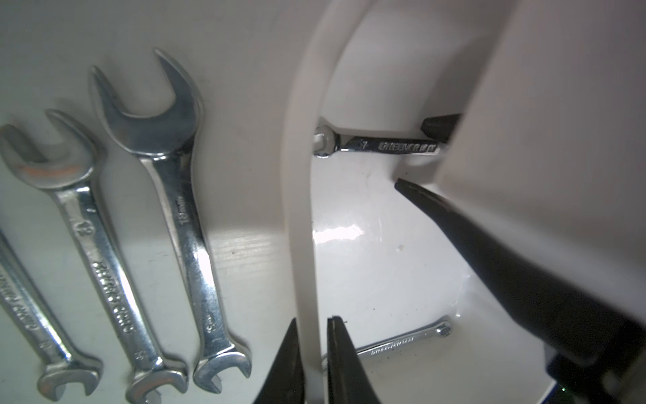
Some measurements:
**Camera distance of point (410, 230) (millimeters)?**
It's about 143 millimeters away.

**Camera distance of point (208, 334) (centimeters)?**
I'd estimate 12.9 centimeters.

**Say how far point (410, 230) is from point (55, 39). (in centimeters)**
~17.4 centimeters

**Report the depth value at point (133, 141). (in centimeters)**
Looks like 8.9 centimeters.

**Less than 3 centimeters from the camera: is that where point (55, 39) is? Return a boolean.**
False

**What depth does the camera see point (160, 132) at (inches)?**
Depth: 3.6 inches.

